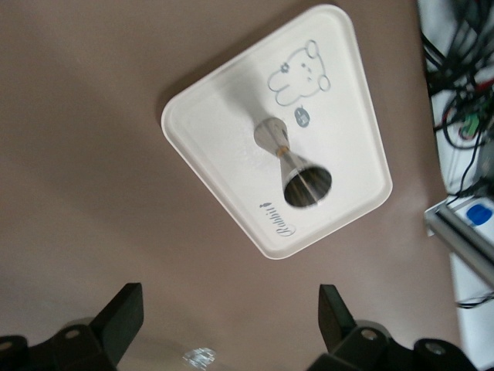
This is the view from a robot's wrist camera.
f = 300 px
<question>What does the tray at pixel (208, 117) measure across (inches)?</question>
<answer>Around 8.8 in.</answer>
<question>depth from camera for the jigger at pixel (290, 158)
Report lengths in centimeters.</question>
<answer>Around 28.6 cm.</answer>
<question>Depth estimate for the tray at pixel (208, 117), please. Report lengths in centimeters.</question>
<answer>Around 32.3 cm.</answer>
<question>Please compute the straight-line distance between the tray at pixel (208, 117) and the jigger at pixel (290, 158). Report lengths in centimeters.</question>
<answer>Around 10.4 cm.</answer>
